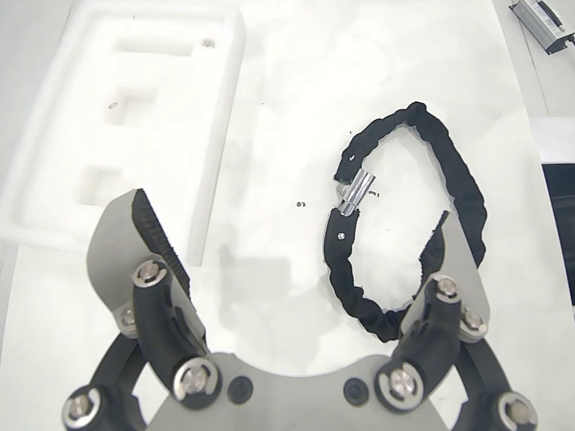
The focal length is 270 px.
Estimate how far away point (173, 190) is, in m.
0.26
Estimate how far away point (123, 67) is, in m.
0.30
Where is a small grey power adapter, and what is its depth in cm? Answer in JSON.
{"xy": [532, 9], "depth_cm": 111.7}
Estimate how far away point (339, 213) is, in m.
0.28
